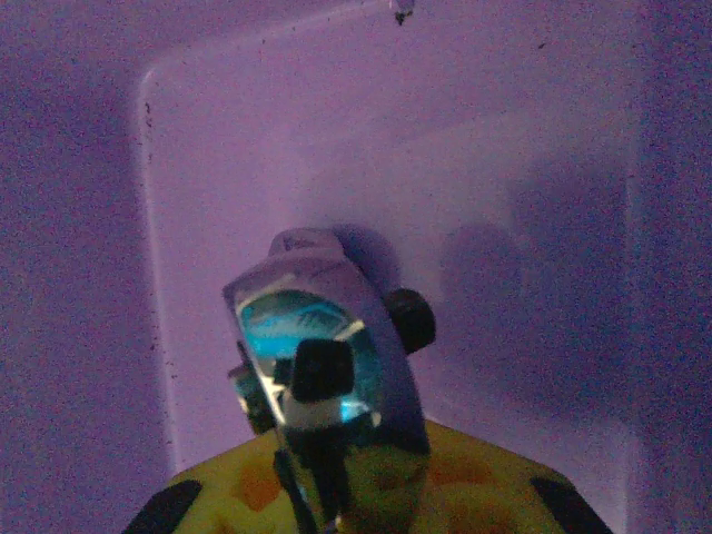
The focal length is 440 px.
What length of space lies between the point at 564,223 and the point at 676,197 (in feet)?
0.07

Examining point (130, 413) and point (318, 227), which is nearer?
point (318, 227)

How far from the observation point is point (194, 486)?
0.202 ft

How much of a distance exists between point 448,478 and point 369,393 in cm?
2.9

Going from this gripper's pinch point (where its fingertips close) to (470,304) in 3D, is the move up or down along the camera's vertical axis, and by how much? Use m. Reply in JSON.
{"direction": "up", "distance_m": 0.027}

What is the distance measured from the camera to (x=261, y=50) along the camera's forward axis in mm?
118

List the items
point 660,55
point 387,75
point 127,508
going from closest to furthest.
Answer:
point 660,55
point 387,75
point 127,508

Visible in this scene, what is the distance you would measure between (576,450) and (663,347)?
0.03 m

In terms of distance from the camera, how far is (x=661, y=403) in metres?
0.09

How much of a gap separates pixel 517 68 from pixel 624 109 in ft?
0.08

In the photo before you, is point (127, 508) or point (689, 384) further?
point (127, 508)

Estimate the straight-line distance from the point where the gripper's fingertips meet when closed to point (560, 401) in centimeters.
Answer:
4.6

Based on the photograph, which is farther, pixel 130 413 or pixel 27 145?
pixel 130 413

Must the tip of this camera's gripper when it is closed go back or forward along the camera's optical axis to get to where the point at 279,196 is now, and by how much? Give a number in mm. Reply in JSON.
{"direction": "forward", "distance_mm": 29}

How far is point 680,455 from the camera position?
0.299 ft

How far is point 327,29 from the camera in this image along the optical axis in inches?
4.32

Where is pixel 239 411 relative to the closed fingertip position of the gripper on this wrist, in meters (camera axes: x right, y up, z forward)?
(-0.039, -0.010, 0.045)

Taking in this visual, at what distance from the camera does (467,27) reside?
3.80 inches

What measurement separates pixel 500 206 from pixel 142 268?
0.376 feet

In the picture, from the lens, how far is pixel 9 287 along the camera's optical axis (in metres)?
0.11

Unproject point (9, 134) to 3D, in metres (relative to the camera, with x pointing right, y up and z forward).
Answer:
(-0.090, 0.035, 0.111)

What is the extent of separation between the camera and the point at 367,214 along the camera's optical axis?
11.2cm

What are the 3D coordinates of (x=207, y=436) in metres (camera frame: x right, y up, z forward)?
(-0.051, -0.056, 0.146)

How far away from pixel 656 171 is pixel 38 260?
5.89 inches

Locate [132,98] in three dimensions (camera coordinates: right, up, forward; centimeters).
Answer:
(-7.2, 5.6, 13.8)

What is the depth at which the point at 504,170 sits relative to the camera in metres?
0.10

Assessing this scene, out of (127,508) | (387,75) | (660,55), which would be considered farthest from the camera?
(127,508)
